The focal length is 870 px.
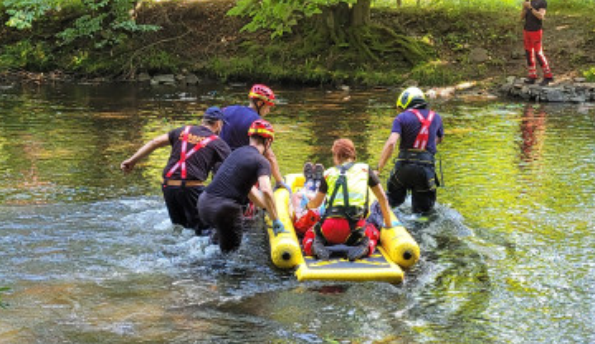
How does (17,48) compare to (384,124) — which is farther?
(17,48)

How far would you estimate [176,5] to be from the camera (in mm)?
28350

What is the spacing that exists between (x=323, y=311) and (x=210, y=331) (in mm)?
1101

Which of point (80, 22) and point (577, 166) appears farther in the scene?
point (80, 22)

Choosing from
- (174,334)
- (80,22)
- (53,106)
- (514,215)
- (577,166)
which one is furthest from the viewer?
(80,22)

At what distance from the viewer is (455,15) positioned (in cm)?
2676

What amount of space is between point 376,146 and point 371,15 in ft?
40.9

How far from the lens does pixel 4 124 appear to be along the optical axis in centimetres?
1785

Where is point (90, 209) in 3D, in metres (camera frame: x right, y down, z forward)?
(-2.65, 0.48, 11.24)

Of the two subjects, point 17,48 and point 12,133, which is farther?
point 17,48

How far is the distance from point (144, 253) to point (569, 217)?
529cm

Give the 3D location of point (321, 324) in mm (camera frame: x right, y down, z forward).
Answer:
(210, 1335, 7524)

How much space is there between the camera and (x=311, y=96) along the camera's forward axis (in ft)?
72.5

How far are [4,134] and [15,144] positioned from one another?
46.8 inches

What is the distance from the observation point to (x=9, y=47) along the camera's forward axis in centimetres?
2635

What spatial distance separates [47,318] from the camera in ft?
24.7

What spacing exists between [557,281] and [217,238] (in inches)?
146

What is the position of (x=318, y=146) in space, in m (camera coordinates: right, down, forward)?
(0.37, -0.44, 15.31)

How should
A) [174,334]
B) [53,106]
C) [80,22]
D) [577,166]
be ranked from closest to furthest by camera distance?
[174,334] → [577,166] → [53,106] → [80,22]

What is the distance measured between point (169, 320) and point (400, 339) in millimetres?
2031

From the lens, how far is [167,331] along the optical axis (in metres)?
7.31

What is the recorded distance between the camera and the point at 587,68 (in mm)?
23031

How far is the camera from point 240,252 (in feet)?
32.0
